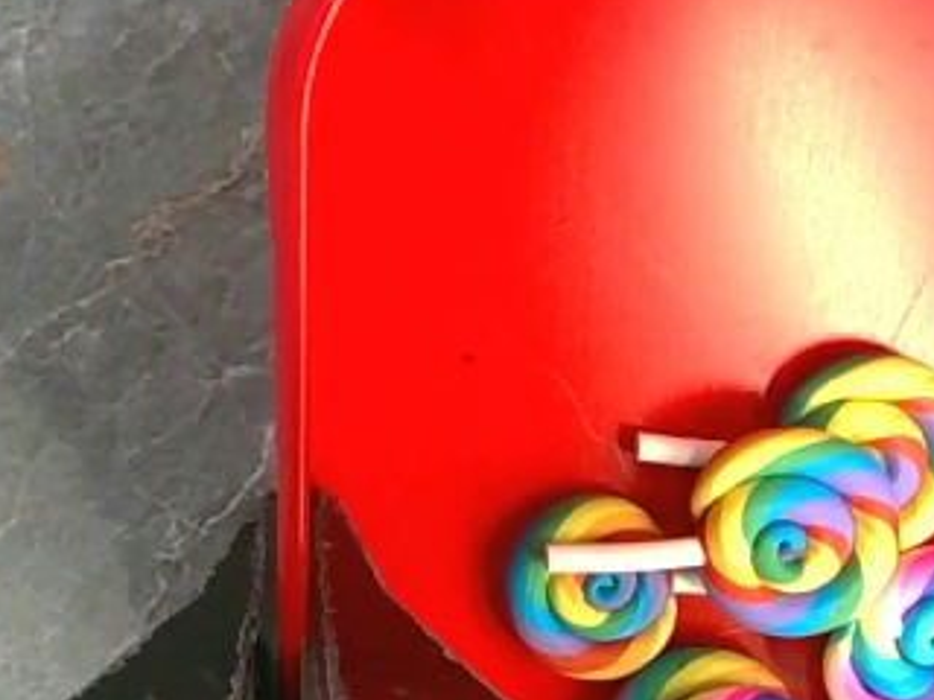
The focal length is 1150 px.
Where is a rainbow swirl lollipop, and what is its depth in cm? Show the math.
Pixel: (593, 625)
Endpoints: (572, 500), (608, 677)
Span in pixels = √((608 - 572)² + (677 - 500)²) = 181 px
Physical span ≈ 2.4 cm
Distance from the camera = focal length · physical span / span in pixels = 1150 · 2.4 / 181 = 15.2 cm
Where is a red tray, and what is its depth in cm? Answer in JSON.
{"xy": [646, 118], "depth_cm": 13.7}
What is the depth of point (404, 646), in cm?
9.6
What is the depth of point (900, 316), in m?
0.143
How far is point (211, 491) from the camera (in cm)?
15.4
